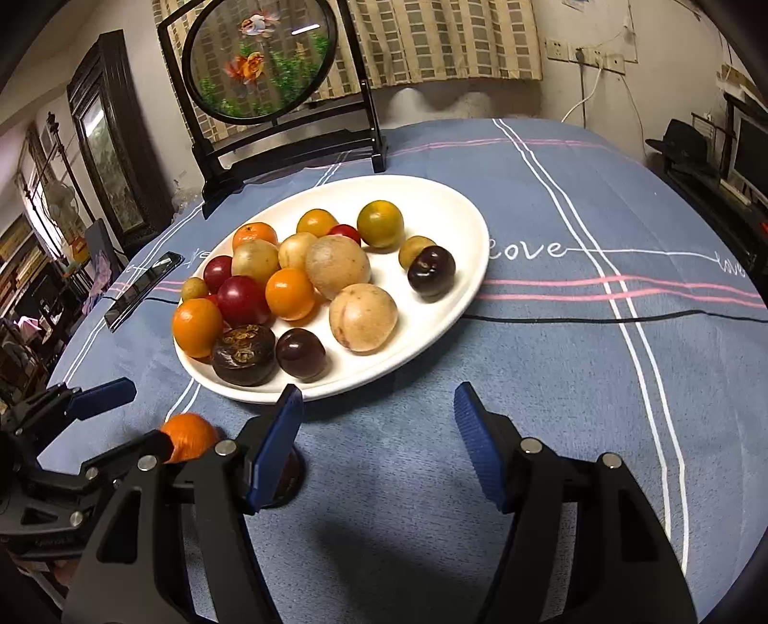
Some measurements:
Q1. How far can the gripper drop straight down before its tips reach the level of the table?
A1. 2.1 cm.

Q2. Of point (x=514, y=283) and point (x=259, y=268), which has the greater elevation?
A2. Point (x=259, y=268).

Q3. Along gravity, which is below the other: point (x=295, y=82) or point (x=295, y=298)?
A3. Point (x=295, y=298).

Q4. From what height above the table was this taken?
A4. 13.8 cm.

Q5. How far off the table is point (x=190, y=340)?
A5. 4.1 cm.

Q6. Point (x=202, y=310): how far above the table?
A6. 4.8 cm.

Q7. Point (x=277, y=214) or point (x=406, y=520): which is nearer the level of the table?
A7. Point (x=406, y=520).

